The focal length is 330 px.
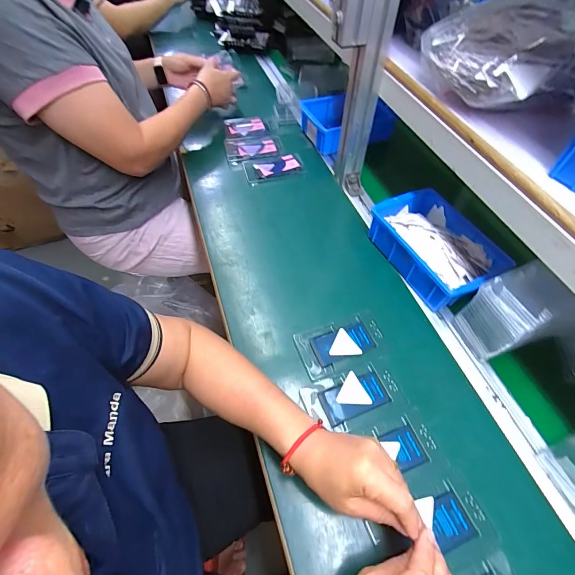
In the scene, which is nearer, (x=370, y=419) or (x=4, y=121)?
(x=370, y=419)

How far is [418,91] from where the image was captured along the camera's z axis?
459 millimetres

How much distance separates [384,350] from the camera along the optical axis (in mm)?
477

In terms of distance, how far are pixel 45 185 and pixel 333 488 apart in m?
0.764

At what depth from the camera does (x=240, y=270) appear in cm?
56.5

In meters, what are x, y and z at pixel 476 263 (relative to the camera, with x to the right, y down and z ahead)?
(0.299, -0.038, 0.528)

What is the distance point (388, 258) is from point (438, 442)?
288mm

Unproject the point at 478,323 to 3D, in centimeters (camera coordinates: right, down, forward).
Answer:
(26.1, 4.9, 45.5)

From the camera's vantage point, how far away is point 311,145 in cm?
77.8

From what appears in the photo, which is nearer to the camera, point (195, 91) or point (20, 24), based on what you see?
point (20, 24)

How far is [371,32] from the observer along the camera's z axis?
1.588ft

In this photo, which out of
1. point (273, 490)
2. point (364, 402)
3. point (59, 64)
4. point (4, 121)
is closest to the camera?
point (273, 490)

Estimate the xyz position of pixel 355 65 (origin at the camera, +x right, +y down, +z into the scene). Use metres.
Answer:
(0.109, -0.356, 0.532)

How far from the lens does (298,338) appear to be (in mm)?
484

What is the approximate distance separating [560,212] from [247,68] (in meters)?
0.931

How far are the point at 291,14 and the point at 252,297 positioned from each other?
0.992m

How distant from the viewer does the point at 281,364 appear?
1.540 feet

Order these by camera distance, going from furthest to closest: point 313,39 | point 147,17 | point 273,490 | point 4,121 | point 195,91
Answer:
point 147,17
point 313,39
point 195,91
point 4,121
point 273,490

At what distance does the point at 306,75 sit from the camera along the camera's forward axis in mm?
937

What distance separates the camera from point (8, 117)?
0.562 m

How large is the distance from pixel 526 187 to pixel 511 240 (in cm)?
51.3

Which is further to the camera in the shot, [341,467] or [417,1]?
[417,1]

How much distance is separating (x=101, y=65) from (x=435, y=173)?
70.5 centimetres
